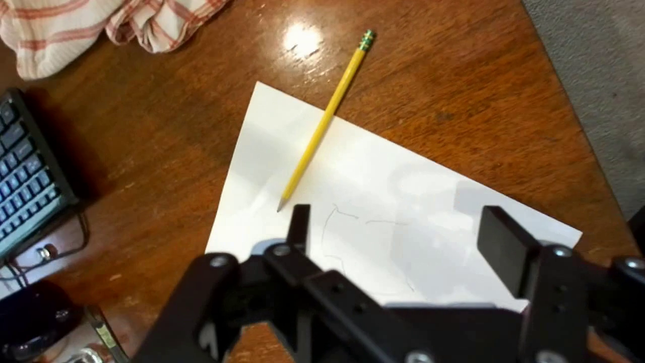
farther item, the spot at (474, 302) vs the spot at (357, 337): the spot at (474, 302)
deeper of the spot at (517, 80) and the spot at (143, 28): the spot at (143, 28)
sensor-to-spot at (452, 105) distance: 27.5 cm
the spot at (543, 230) observed depth: 27.8 cm
the spot at (262, 95) distance from viewpoint: 31.4 cm
